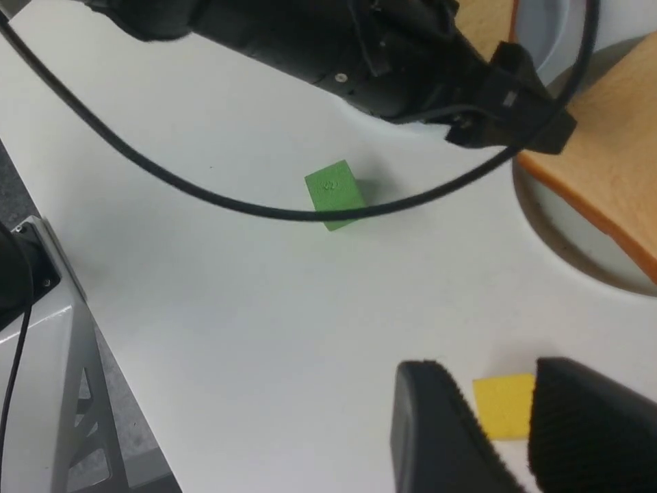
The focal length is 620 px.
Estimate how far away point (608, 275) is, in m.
0.40
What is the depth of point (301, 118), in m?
0.55
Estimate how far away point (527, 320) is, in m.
0.42
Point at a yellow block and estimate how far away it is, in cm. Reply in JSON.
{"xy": [504, 392], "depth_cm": 37.3}
